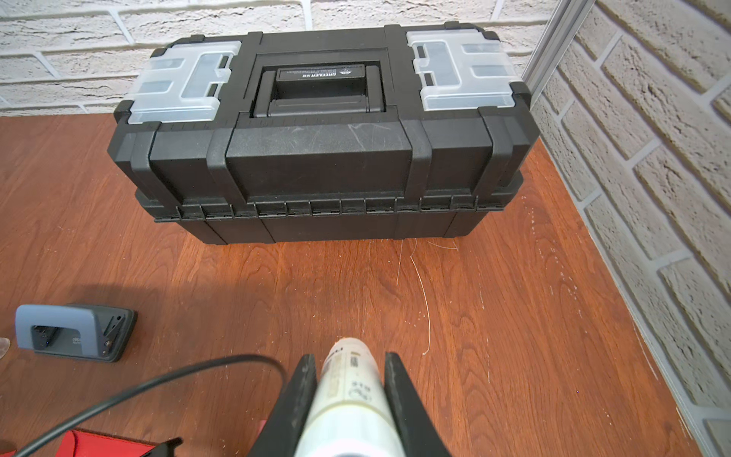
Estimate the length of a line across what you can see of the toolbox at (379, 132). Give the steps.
Actual size ≈ 38.2 cm
Opposite edges: (109, 145), (536, 125)
Size in pixels = sqrt((536 - 109)^2 + (145 - 125)^2) = 427 px
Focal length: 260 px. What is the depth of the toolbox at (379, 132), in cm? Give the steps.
Depth = focal length * actual size / size in pixels = 260 * 38.2 / 427 = 23.3 cm
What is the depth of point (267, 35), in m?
0.295
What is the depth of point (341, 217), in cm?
29.2
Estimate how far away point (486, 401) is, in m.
0.271
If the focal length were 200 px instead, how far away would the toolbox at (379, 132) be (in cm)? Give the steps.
Depth = focal length * actual size / size in pixels = 200 * 38.2 / 427 = 17.9 cm
